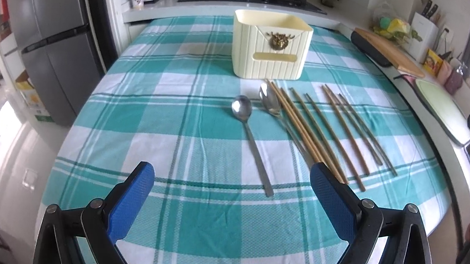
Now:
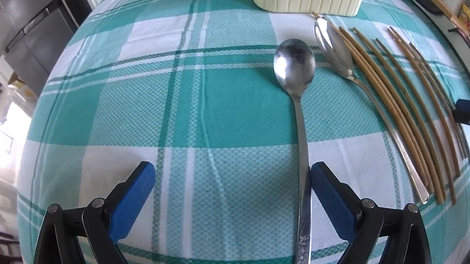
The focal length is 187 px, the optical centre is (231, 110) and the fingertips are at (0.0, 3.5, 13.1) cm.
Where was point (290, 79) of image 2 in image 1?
[241, 113]
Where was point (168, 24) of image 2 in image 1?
[183, 78]
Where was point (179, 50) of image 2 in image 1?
[190, 94]
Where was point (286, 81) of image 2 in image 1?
[238, 114]
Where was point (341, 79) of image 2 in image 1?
[270, 115]
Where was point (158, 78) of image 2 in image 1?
[179, 107]
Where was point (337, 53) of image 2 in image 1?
[270, 102]
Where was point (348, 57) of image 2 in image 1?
[276, 104]
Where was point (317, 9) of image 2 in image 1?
[270, 77]
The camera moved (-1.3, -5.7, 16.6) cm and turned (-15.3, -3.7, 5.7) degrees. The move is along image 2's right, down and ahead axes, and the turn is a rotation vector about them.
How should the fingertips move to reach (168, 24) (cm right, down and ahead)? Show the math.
In image 1: (183, 78)
Lens distortion: too large to triangulate
Depth by eye: about 20.1 cm
Right of the camera: about -7.7 cm
Down from the camera: about -10.5 cm
Offset = (right, down, depth) - fingertips = (-7.7, -10.5, 20.1) - (0.0, 3.5, 13.1) = (-7.7, -14.0, 7.0) cm
Is that point where the fingertips would close? no
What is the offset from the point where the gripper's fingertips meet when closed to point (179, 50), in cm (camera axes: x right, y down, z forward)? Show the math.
In image 1: (190, 94)
Lens distortion: small
Corrected for the turn = (190, 94) rotated by (15.3, 3.7, -5.7) degrees = (197, 46)
Disparity in x = 197 - 179 = 18 px
Pixels from centre = 197 - 231 = -34 px
Depth = (focal length * move right - pixels from centre * move ahead) / disparity = (187 * (-1.3) - (-34) * 16.6) / 18 = (-243.1 - (-564.4)) / 18 = 321.3 / 18 = 17.9 cm
Right of the camera: about -5.3 cm
Down from the camera: about -6.2 cm
Offset = (right, down, depth) - fingertips = (-5.3, -6.2, 17.9) - (0.0, 3.5, 13.1) = (-5.3, -9.7, 4.8) cm
Is that point where the fingertips would close? no
